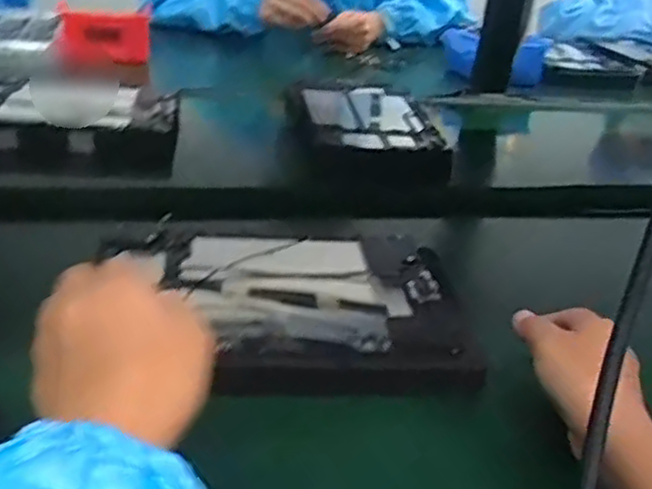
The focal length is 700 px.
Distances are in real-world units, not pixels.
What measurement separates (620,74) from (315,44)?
1.601 feet

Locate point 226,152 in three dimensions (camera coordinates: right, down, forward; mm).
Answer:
(-177, -163, 1251)

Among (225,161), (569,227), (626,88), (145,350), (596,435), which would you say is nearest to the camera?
(596,435)

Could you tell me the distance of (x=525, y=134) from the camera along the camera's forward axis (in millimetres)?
1148

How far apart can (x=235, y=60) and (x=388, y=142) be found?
512mm

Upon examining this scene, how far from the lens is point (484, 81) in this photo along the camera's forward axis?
1.035 meters

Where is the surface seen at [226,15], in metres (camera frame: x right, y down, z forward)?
(-0.159, -0.367, 1.125)

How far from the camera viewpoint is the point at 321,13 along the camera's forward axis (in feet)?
3.699

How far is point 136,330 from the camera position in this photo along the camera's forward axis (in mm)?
278

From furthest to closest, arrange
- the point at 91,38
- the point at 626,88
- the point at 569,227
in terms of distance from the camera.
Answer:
the point at 626,88 > the point at 91,38 > the point at 569,227

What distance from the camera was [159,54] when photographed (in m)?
1.178

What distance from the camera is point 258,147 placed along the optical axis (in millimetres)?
1242

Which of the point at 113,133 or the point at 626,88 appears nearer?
the point at 113,133

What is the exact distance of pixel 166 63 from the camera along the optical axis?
3.884 ft

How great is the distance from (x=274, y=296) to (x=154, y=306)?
0.610 ft

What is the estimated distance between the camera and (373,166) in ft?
2.432

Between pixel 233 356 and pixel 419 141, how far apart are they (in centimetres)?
42.8

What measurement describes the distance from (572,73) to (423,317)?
830 millimetres

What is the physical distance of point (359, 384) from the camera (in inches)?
16.89

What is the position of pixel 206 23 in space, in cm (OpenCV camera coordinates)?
(-19.2, -35.6, 113.0)

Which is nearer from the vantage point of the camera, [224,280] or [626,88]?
[224,280]

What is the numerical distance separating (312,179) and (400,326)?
313 millimetres

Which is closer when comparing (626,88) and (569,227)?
(569,227)
